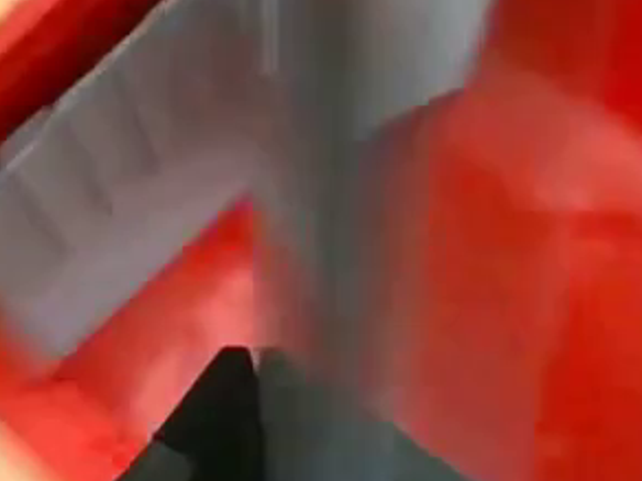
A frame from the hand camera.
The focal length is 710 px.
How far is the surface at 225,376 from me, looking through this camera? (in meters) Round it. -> The depth is 0.09 m.
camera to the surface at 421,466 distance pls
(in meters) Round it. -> About 0.07 m.
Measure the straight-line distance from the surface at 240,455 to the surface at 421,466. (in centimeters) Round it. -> That's roughly 2 cm.
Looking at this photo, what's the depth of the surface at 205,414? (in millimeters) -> 80 mm or so.
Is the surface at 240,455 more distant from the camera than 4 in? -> No.
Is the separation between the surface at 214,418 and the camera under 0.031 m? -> No.
